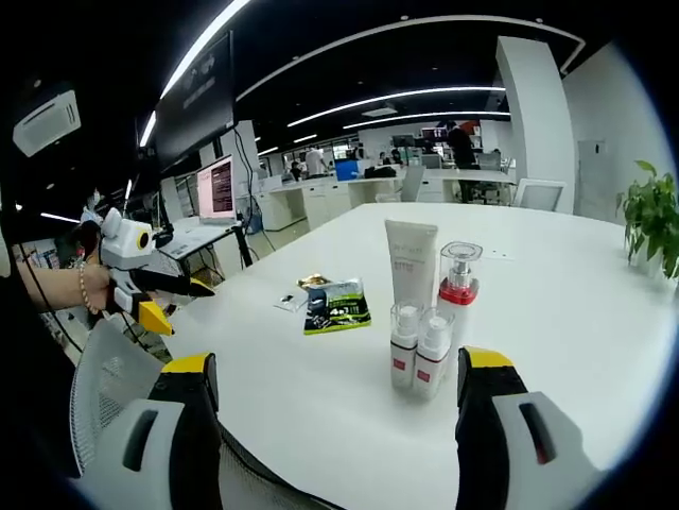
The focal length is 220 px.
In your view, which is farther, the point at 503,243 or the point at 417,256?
the point at 503,243

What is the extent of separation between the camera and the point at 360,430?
19.4 centimetres

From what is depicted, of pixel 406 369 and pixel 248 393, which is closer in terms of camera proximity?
pixel 406 369

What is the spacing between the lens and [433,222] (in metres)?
0.785

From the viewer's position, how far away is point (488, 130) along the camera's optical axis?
4.326 m

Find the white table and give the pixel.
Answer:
[574,307]

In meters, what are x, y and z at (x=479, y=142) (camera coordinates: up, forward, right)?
(3.004, 4.545, 3.801)

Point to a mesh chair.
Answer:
(106, 388)

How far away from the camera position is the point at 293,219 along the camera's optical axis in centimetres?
415.3

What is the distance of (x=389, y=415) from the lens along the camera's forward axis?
0.204 m

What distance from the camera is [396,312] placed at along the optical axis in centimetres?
20.6

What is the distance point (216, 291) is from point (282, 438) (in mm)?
482

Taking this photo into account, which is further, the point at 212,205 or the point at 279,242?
the point at 279,242

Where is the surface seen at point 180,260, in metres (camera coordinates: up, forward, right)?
(-0.015, 0.536, -0.448)

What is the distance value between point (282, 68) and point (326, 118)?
2598 mm

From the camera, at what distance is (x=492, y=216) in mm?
745

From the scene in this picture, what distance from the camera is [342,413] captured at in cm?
21.9

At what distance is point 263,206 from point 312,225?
3.746 ft

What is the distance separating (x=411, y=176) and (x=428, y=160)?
82.07 inches
